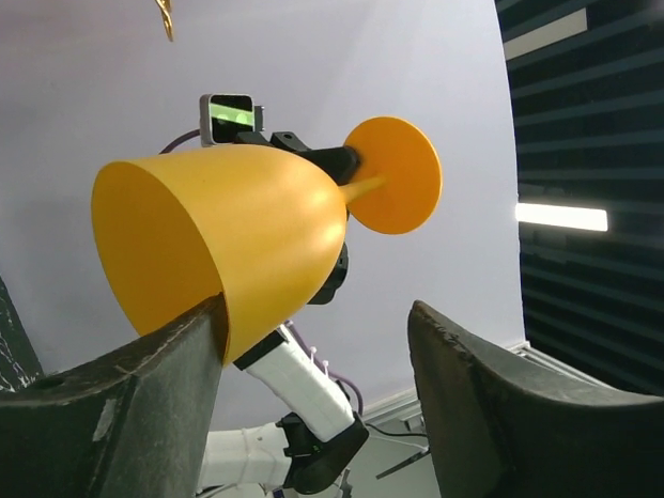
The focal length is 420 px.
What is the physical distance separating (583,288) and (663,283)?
1.553 feet

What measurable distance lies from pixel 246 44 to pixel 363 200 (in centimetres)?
55.2

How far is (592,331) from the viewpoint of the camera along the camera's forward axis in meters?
2.625

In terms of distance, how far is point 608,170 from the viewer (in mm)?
2210

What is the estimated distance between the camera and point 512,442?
2.58 inches

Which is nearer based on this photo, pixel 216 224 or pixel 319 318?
pixel 216 224

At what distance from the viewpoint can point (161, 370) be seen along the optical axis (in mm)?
86

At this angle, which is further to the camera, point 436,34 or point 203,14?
point 436,34

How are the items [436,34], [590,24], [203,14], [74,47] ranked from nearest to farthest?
[74,47], [203,14], [436,34], [590,24]

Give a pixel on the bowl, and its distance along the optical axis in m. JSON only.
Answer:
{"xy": [233, 240], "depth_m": 0.142}

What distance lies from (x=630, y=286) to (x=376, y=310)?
2121 mm

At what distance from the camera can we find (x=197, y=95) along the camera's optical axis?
2.283ft

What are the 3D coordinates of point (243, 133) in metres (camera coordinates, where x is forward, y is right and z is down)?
(0.339, -0.072, -0.094)

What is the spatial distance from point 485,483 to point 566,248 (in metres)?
2.905

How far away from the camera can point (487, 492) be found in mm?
77

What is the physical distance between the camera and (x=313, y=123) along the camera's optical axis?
74.9 centimetres

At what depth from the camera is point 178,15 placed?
2.199 feet

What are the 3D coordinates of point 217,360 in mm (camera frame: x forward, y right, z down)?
(131, -36, 35)
